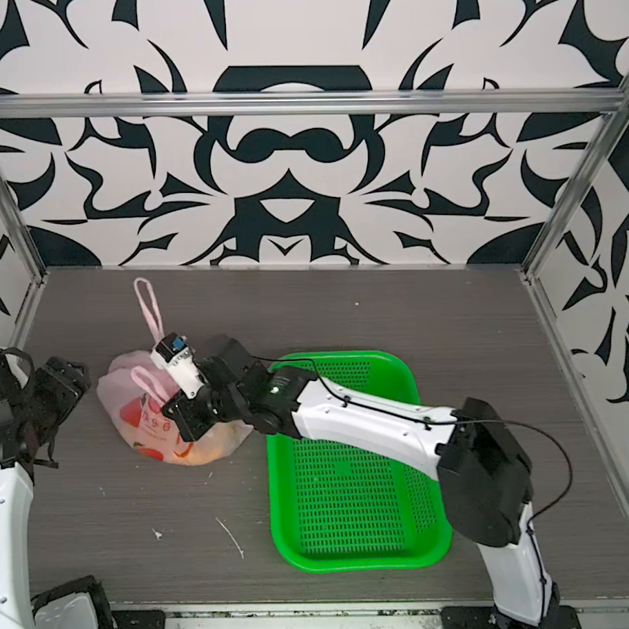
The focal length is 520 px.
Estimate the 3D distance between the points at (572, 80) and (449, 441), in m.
0.804
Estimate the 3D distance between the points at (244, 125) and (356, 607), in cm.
86.0
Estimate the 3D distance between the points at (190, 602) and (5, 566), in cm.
42.3
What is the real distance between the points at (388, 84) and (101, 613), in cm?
96.6
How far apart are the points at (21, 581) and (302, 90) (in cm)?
87.2
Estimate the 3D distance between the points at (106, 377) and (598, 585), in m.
0.869
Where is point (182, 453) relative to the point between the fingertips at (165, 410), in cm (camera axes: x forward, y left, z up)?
6.2, -1.9, -8.4
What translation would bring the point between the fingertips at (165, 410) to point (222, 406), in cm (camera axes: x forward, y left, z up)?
-11.7, -10.0, 2.5
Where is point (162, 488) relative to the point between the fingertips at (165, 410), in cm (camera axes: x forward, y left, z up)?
6.8, 1.6, -14.6
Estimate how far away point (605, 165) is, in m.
1.038
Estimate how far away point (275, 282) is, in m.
1.242
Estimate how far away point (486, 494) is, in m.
0.497
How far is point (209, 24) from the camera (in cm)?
86.8
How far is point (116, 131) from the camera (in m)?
1.019
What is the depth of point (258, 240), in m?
1.236
